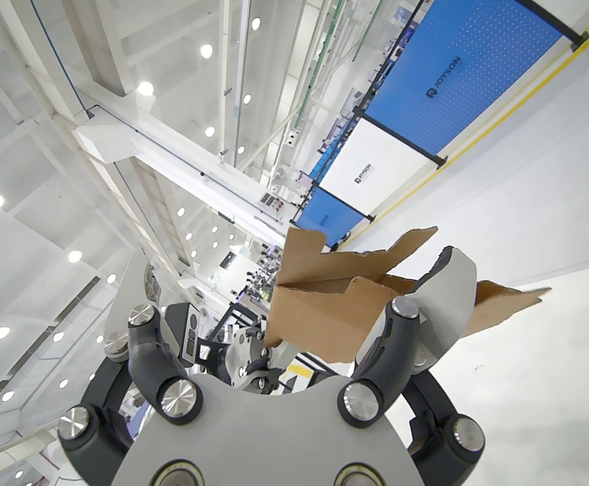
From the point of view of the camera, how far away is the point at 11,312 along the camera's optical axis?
10.158 ft

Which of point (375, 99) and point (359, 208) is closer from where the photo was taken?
point (375, 99)

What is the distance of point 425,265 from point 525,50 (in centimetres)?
171.7

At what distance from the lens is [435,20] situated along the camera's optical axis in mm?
1765

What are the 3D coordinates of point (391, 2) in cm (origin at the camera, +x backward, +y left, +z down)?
(-346.1, -148.0, -364.5)

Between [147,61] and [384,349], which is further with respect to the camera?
[147,61]

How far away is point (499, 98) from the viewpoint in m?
1.952

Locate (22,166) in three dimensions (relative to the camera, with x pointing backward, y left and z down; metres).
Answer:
(-2.565, 3.237, -0.898)

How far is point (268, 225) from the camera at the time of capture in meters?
3.910

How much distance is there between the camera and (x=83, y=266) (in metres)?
3.931

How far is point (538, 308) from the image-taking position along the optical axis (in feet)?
1.117

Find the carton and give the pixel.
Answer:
(320, 312)

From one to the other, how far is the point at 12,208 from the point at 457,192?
189.33 inches

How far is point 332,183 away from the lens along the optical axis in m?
3.883

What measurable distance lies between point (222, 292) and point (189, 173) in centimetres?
333.9

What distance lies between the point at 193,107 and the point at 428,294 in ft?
16.744

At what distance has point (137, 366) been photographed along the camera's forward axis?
0.069 m
